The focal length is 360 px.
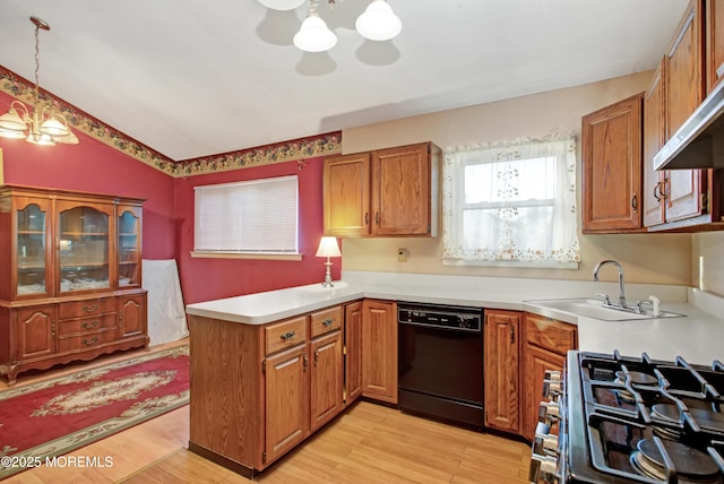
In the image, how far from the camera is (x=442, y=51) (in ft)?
8.02

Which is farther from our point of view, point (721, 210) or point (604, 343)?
point (604, 343)

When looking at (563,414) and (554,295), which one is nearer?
(563,414)

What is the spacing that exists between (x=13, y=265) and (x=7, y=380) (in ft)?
3.39

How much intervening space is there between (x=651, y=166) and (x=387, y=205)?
5.63 feet

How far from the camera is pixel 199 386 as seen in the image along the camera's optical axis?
2096 mm

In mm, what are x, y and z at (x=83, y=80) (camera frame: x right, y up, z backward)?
(-2736, 1582, -3549)

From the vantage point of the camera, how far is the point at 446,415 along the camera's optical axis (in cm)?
250

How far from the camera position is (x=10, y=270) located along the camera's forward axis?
3295mm

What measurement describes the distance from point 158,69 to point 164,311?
2899mm

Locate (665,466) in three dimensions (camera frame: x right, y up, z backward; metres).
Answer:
(0.47, -0.35, -0.56)

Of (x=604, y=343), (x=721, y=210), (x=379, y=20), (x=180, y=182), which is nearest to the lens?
(x=721, y=210)

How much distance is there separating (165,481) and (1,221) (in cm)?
313

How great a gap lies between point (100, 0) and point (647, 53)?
3649 mm

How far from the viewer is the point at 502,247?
9.30ft

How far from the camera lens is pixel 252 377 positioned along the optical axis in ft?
6.23

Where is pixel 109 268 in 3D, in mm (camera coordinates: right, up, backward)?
(-2767, -291, -3959)

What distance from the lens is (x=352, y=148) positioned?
354 cm

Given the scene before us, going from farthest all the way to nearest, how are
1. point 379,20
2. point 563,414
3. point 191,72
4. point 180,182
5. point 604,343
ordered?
point 180,182
point 191,72
point 379,20
point 604,343
point 563,414

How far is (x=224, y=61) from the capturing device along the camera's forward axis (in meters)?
2.90

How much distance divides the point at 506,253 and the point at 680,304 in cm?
107

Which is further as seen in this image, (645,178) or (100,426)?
(100,426)

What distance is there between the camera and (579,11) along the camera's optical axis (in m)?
2.02
